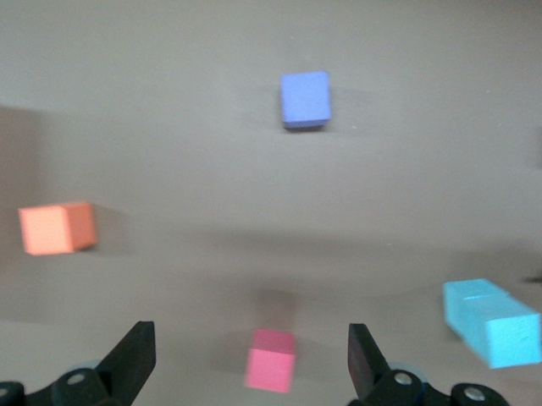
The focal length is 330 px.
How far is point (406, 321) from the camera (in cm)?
50.0
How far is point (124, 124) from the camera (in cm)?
48.2
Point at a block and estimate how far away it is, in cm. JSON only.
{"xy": [55, 228], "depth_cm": 44.2}
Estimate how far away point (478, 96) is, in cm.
45.4
